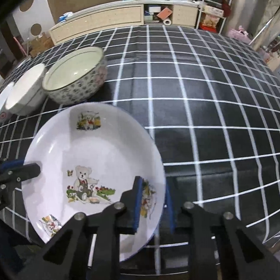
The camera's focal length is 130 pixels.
In this photo, of the tablecloth seen at (217, 129) and the point at (62, 182), the more distant one is the tablecloth seen at (217, 129).
The picture puts the point at (84, 144) at a depth of 164 millimeters.
The range from the camera to the point at (178, 134) is 181 millimeters.
From the lens, the point at (51, 129) is about 153 millimeters away.
As far as I can tell, the point at (93, 159) is 158 millimeters from the camera.
Measured from the camera, the point at (161, 234) is 129 millimeters away.
The estimated depth of the point at (127, 56) from the camera is 261 millimeters.
The vector from the point at (93, 159) to the tablecloth seen at (217, 129) has a length of 186 millimeters.
